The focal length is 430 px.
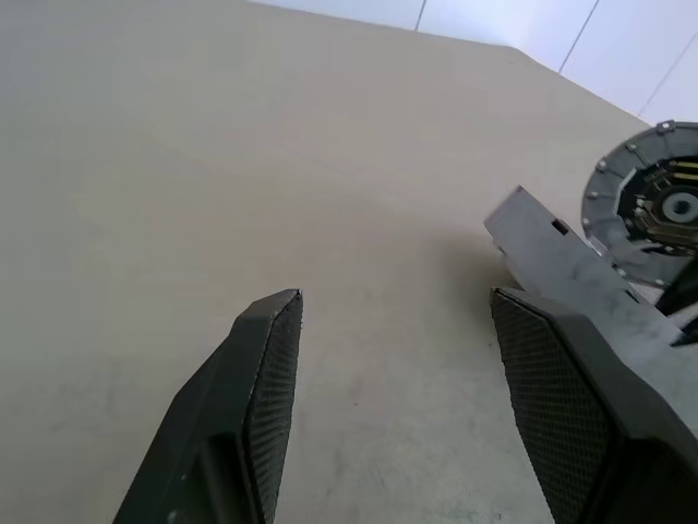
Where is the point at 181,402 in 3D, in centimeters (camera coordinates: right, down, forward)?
(-2.6, 2.1, 6.5)

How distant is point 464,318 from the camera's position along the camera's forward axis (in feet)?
0.688

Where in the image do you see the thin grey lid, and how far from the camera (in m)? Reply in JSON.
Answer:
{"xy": [554, 252], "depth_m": 0.190}

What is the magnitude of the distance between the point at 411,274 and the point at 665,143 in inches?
4.81

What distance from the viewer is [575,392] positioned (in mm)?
67

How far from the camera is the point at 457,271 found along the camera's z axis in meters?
0.233

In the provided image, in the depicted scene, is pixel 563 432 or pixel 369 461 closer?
pixel 563 432

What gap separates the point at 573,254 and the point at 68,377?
0.196 metres

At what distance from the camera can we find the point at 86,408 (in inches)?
5.18

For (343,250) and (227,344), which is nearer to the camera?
(227,344)

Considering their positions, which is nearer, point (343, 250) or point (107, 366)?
point (107, 366)

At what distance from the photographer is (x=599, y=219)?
0.197 metres

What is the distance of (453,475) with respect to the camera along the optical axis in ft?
0.500

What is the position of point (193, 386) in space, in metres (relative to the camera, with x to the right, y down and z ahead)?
(-0.025, 0.019, 0.067)

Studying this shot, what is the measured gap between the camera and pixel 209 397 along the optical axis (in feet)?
0.211

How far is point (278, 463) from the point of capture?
0.078m

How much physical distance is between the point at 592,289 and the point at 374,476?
0.115 meters
